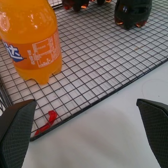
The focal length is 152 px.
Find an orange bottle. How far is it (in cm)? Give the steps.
Position in the image: (28, 39)
Edge pixels: (4, 43), (58, 33)
Size in the image = √((58 - 4)² + (43 - 33)²) = 55 px
Physical size ≈ 5.9 cm
Distance = focal length × physical size / size in the image = 152 × 5.9 / 55 = 16.3 cm
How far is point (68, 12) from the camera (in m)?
0.33
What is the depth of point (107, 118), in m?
0.17
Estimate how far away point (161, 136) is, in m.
0.08
